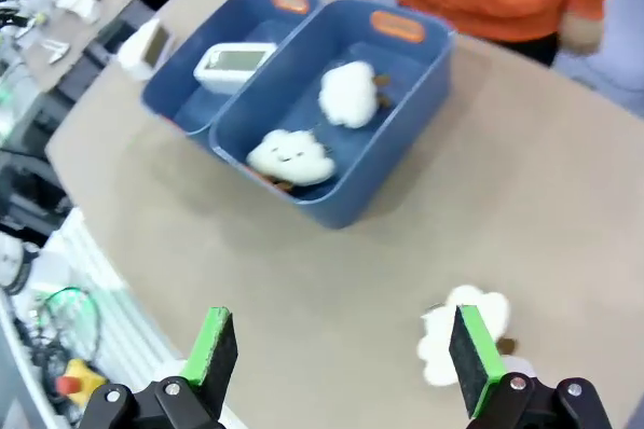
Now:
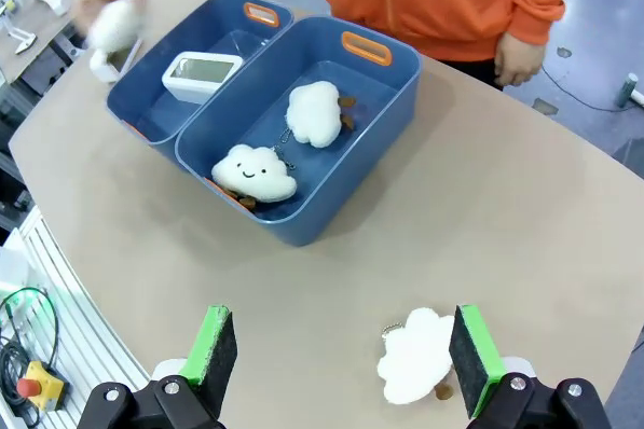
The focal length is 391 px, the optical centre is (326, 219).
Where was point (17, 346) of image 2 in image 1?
[59, 345]
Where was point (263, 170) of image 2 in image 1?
[299, 154]
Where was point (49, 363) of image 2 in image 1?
[90, 360]
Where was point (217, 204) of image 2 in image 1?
[254, 190]
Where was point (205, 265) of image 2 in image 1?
[244, 252]
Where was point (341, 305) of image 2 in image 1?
[383, 286]
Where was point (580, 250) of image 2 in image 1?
[626, 222]
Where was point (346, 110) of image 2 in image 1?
[383, 89]
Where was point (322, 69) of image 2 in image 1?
[355, 50]
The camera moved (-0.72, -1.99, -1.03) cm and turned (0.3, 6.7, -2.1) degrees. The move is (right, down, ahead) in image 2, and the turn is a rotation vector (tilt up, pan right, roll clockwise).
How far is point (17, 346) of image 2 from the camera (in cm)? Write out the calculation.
In image 1: (59, 345)
Lens distortion: too large to triangulate
Estimated depth ≈ 62.5 cm
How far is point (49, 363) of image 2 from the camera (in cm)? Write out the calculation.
In image 1: (90, 360)
Lens distortion: too large to triangulate
Estimated depth ≈ 62.3 cm
